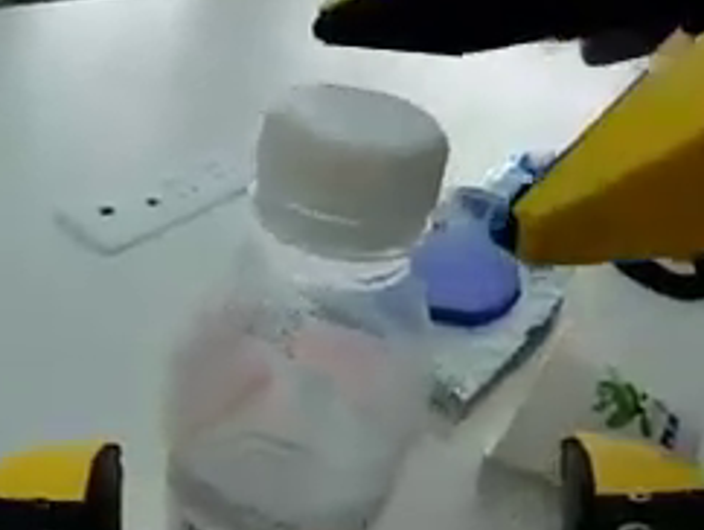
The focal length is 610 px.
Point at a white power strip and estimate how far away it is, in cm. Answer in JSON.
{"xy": [120, 214], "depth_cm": 38.1}
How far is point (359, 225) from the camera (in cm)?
9.7
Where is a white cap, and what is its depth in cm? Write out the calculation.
Location: (353, 161)
Opposite edges: (258, 158), (436, 187)
Apparent size = √((436 - 258)² + (187 - 158)²) = 180 px
Physical size ≈ 2.9 cm
Distance = focal length · physical size / apparent size = 610 · 2.9 / 180 = 9.8 cm
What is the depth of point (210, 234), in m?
0.38
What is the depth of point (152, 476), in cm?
21.4
